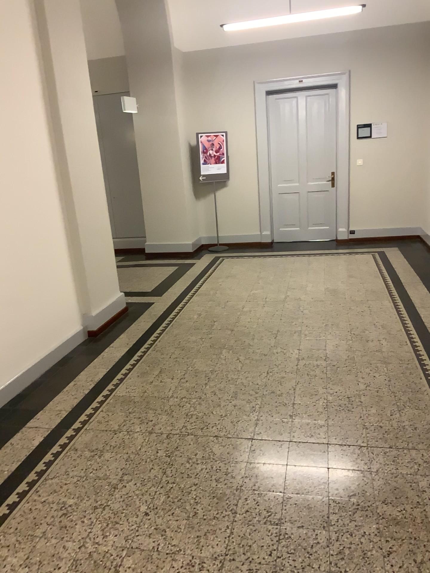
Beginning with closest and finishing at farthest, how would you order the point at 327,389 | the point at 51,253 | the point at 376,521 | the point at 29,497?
the point at 376,521, the point at 29,497, the point at 327,389, the point at 51,253

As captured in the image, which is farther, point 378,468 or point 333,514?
point 378,468

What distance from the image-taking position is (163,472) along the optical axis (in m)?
2.38

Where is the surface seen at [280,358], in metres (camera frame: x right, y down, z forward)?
(0.49, 0.58, 3.57)

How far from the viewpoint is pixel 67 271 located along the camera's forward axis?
4.04 metres

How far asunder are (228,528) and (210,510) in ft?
0.43

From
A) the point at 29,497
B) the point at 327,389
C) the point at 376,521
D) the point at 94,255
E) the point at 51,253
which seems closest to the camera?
the point at 376,521

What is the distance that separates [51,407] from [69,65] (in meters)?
2.81

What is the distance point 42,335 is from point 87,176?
58.4 inches

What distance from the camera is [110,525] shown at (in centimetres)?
207

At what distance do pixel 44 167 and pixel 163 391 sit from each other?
199cm

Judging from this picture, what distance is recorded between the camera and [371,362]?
337 centimetres

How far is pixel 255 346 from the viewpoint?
12.4 feet

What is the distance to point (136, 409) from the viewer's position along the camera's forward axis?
299 cm

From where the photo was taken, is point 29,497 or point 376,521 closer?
point 376,521

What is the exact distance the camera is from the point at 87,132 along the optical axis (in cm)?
426

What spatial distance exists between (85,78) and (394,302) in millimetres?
3493

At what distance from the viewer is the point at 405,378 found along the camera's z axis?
3105 mm

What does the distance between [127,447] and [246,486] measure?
72 cm

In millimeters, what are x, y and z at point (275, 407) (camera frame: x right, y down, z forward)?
(374, 775, 2900)

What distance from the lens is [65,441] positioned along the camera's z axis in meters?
2.70

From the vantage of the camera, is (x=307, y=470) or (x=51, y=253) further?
(x=51, y=253)

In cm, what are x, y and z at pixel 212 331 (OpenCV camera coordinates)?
(-1, 45, 417)
